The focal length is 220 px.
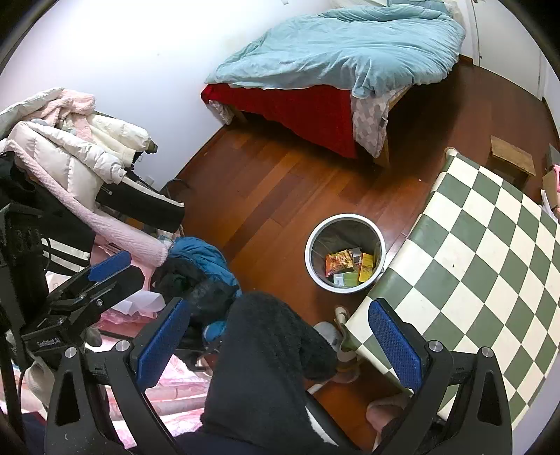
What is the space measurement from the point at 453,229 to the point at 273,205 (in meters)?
0.956

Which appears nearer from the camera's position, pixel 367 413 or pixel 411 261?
pixel 411 261

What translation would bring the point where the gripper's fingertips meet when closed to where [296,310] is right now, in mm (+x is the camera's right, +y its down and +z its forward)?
(76, 281, 783)

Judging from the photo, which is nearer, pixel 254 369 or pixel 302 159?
pixel 254 369

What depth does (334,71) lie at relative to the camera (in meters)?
0.618

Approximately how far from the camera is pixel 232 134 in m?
1.766

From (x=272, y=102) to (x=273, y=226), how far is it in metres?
0.737

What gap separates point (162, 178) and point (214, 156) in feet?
1.743

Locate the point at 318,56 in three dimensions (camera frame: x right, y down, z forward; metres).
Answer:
(0.159, -0.729, 0.630)

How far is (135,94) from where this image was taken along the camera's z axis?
3.799 ft

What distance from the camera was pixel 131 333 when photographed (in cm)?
61.6

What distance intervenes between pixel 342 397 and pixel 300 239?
74.8 centimetres

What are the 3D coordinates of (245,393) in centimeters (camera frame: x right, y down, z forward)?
(-6.4, 29.4, 33.0)

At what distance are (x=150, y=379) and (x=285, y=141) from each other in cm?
153.4

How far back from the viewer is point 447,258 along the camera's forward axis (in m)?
0.354

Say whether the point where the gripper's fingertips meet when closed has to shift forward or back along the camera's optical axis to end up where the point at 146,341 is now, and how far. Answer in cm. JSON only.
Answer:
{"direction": "back", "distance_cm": 5.8}

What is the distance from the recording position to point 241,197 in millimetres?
1356

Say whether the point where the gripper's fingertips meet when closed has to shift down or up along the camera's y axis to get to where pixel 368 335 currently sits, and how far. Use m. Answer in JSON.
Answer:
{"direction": "down", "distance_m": 0.155}

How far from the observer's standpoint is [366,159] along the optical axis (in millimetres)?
1064

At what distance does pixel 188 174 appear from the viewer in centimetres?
180.5

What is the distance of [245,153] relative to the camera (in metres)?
1.548

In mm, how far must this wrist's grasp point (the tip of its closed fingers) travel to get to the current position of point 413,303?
360

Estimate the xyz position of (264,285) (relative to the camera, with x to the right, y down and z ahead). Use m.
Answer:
(-0.068, 0.229, 1.028)

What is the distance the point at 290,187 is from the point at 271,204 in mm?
145

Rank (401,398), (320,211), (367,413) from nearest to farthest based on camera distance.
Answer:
(401,398) < (367,413) < (320,211)

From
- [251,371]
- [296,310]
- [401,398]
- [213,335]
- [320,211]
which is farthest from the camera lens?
[320,211]

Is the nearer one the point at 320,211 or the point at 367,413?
the point at 367,413
